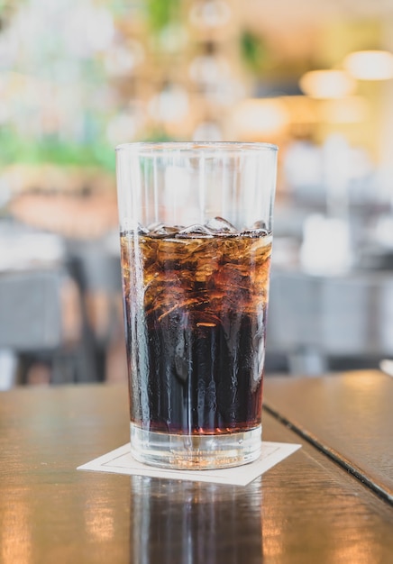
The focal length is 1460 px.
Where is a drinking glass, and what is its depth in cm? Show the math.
Location: (195, 296)
Endpoints: (195, 142), (195, 467)
Size in pixels = 467 − 142 = 325 px
Physical size ≈ 15.3 cm
Depth = focal length × physical size ÷ size in pixels = 1460 × 15.3 ÷ 325 = 68.7 cm
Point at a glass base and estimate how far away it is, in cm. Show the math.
Location: (195, 449)
Endpoints: (131, 449), (260, 449)
Size in pixels = 260 − 131 = 129 px
Physical size ≈ 6.0 cm
Depth = focal length × physical size ÷ size in pixels = 1460 × 6.0 ÷ 129 = 67.9 cm
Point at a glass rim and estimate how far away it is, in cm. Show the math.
Location: (194, 146)
Endpoints: (114, 150), (277, 146)
Size in pixels = √((277 − 114)² + (150 − 146)²) = 163 px
Physical size ≈ 7.7 cm
Depth = focal length × physical size ÷ size in pixels = 1460 × 7.7 ÷ 163 = 69.0 cm
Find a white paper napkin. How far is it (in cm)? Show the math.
Location: (219, 476)
Endpoints: (77, 468), (300, 445)
Size in pixels = √((300 − 77)² + (468 − 445)²) = 224 px
Physical size ≈ 10.4 cm
Depth = focal length × physical size ÷ size in pixels = 1460 × 10.4 ÷ 224 = 67.8 cm
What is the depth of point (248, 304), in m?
0.691
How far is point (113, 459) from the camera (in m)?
0.692
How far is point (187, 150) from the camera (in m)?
0.692
